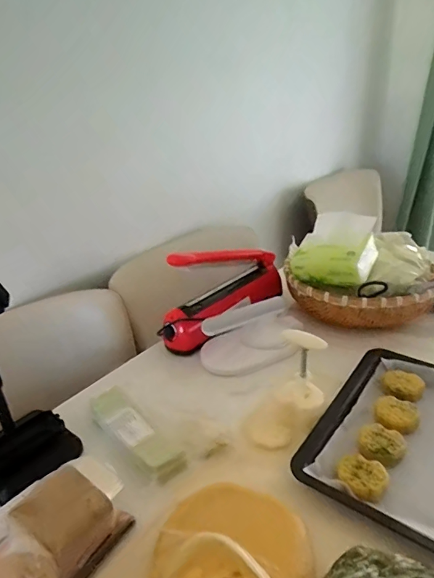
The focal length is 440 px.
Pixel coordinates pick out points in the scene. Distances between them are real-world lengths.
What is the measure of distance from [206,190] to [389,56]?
0.903 metres

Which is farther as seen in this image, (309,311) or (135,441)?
(309,311)

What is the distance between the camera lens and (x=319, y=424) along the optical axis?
2.014 ft

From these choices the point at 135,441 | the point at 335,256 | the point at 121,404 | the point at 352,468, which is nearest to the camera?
the point at 352,468

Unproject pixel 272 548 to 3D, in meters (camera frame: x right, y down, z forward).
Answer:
(0.062, 0.287, 0.487)

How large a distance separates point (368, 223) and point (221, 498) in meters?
0.522

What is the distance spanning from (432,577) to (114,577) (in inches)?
12.20

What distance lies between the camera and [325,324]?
0.862 meters

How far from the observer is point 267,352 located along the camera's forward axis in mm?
793

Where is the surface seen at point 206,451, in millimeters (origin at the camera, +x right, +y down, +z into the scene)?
(-14, 218, 589)

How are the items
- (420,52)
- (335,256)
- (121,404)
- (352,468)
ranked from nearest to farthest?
(352,468)
(121,404)
(335,256)
(420,52)

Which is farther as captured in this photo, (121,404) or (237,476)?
(121,404)

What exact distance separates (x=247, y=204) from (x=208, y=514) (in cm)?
132.4

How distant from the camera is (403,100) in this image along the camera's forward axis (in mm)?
1731

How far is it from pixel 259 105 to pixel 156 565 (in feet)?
4.182

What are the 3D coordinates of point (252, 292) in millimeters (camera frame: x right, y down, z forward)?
(74, 7, 916)

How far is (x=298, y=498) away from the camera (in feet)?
1.827

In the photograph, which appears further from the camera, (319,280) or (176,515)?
(319,280)

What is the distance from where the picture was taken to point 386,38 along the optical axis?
5.148 feet

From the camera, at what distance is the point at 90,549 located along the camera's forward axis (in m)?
0.458

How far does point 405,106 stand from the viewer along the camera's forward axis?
1.734 metres

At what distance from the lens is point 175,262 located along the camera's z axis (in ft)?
2.552

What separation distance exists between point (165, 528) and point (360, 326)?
50.1cm
